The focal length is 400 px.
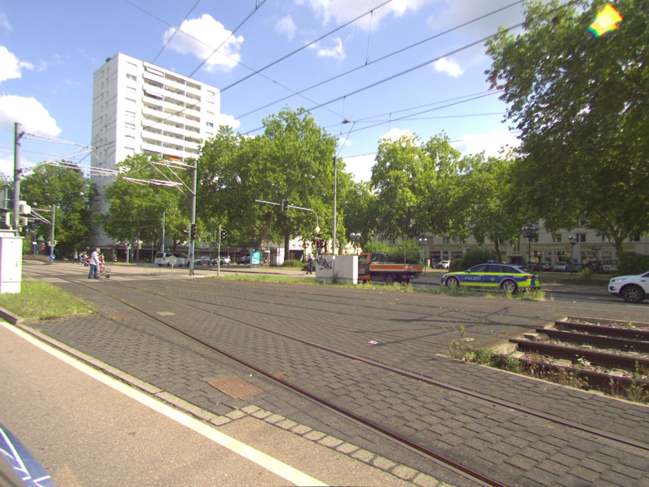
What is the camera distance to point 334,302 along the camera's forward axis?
12.9m

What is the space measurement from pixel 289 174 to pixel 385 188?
95.3 ft

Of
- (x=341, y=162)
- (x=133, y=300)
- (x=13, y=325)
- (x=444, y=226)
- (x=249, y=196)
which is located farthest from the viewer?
(x=444, y=226)

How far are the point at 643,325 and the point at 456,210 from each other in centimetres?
5126

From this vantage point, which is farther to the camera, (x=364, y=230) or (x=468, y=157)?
(x=364, y=230)

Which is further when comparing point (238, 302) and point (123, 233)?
point (123, 233)

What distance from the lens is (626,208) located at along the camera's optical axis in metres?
37.2

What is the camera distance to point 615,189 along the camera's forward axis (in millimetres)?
28083

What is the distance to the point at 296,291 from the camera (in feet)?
57.0

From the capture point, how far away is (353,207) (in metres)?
73.8

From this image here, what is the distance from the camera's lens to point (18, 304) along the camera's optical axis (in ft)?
34.3

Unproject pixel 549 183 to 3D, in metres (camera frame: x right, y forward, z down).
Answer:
(14.75, 26.37, -3.85)

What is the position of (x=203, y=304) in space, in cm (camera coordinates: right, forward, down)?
(-347, 1169, 171)

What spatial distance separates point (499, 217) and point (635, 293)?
134 ft

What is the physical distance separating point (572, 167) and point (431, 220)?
126 feet

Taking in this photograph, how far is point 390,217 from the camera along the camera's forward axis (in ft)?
227

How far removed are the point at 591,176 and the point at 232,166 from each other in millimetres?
34810

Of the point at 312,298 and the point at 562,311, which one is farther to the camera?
the point at 312,298

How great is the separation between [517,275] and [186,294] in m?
15.0

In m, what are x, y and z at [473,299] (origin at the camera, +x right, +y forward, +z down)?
(5.38, 14.52, 1.96)

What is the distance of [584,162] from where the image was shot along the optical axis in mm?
24270

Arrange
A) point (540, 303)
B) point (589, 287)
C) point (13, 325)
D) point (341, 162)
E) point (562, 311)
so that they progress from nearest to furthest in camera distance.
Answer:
1. point (13, 325)
2. point (562, 311)
3. point (540, 303)
4. point (589, 287)
5. point (341, 162)

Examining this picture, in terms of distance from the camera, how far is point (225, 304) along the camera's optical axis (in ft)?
38.6
